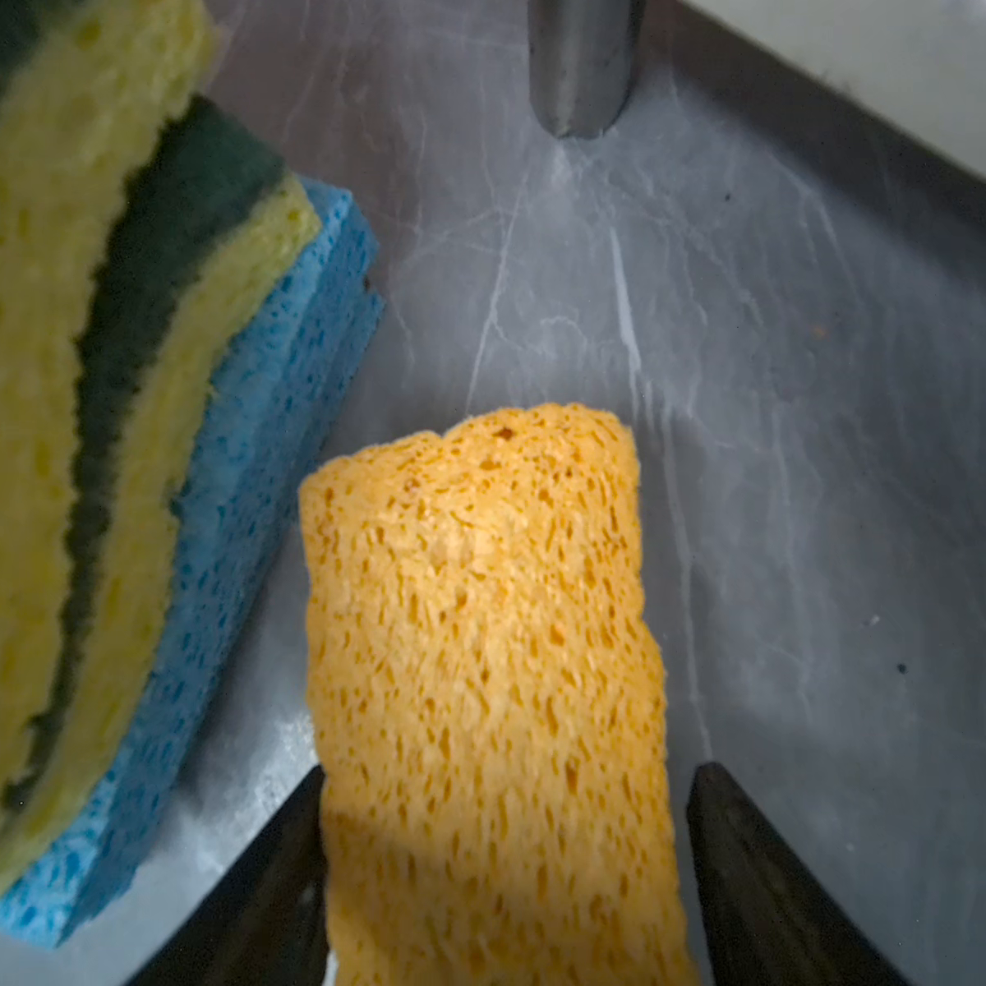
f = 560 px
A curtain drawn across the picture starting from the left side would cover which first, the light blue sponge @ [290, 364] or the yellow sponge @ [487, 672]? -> the light blue sponge
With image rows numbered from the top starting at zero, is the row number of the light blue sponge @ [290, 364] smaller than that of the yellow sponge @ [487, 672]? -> yes
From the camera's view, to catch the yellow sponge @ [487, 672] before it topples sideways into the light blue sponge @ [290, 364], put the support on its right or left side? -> left
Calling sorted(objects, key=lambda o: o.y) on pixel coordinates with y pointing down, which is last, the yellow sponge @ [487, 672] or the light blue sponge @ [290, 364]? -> the yellow sponge
